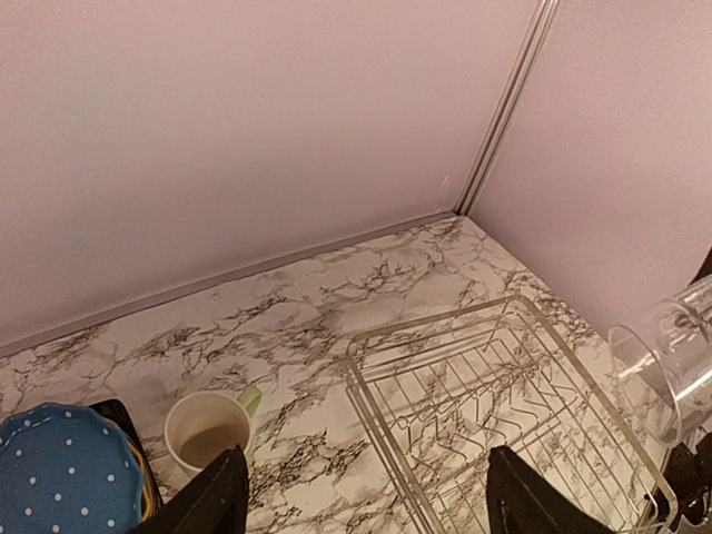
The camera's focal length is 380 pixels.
How far off is the mug near (208, 422) from whoever took this picture?
Approximately 34.4 centimeters.
What is the distance that the fingertips are from the plate near (70, 473)?
Around 36.0 centimeters to the plate near (70, 473).
hmm, the mug near (208, 422)... left of my hand or right?
Confirmed: left.
